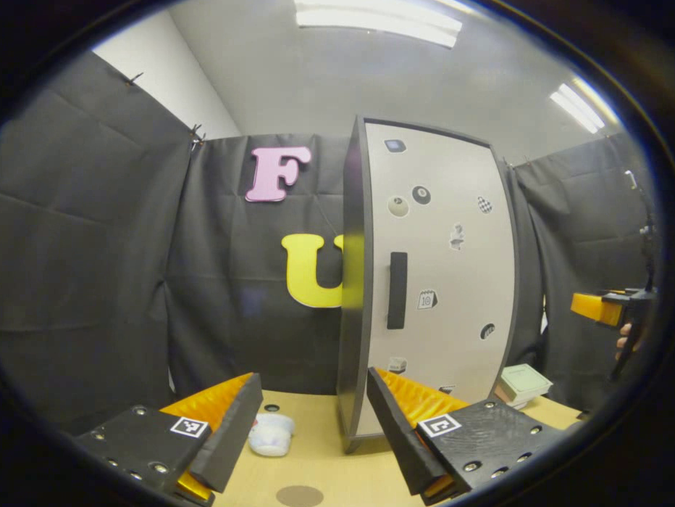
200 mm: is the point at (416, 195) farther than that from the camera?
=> yes
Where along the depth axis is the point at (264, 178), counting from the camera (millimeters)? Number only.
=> 983
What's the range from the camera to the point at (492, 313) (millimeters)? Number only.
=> 432
